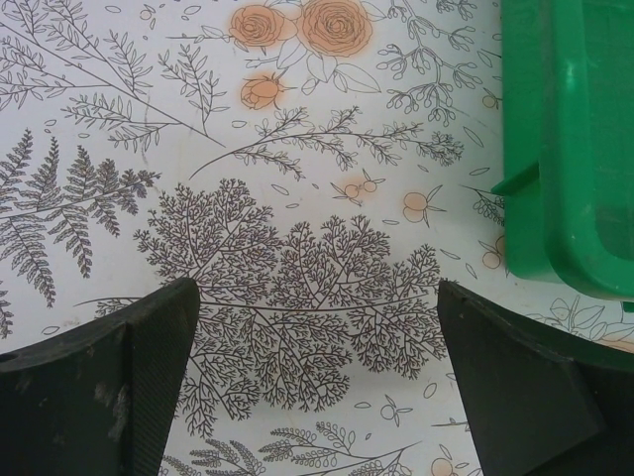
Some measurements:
I'd like the distance from the camera to the point at (280, 226). 17.6 centimeters
If I'm looking through this camera, how far away is the point at (388, 70)? 20.0 centimeters
Give me the depth of the point at (95, 180). 17.5 centimeters
How far off is the point at (381, 241) from whoever took this picture? 17.8 centimeters
